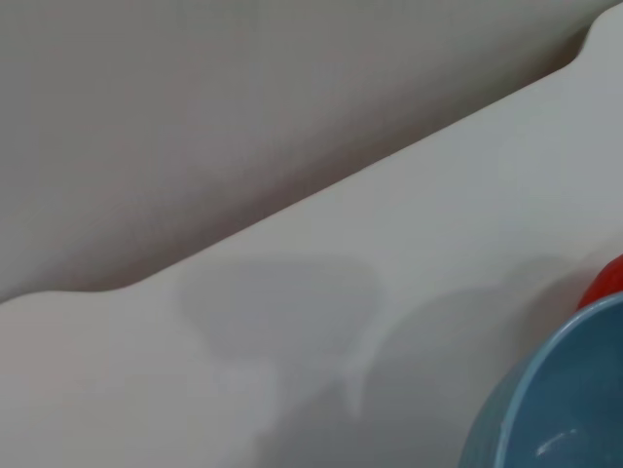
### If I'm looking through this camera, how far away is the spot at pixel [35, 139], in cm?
24.4 centimeters

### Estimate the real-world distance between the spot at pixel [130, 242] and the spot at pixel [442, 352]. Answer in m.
0.181 meters

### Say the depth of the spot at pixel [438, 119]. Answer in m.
0.416 meters

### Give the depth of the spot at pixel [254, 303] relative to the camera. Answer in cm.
31.7 centimeters

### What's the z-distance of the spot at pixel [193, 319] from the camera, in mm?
313 millimeters

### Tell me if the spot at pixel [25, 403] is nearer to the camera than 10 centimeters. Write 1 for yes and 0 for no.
0

